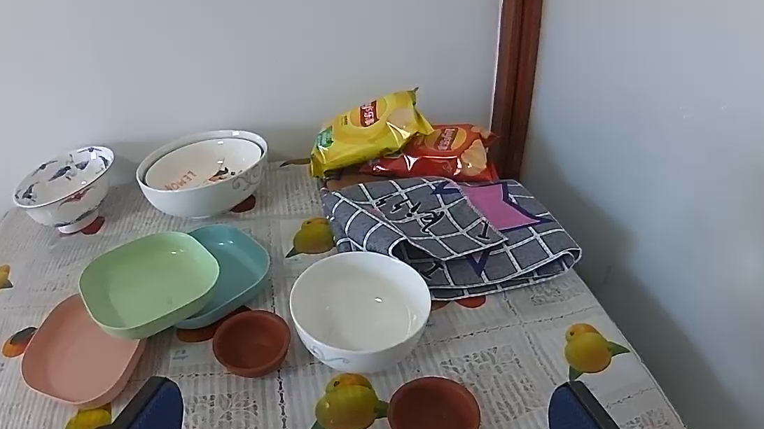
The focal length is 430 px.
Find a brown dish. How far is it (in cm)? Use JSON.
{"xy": [434, 416], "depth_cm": 32.2}
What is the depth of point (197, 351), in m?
0.40
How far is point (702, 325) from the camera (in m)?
0.41
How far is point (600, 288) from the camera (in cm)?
61.0
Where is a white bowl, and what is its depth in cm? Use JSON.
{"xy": [360, 309], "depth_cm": 41.3}
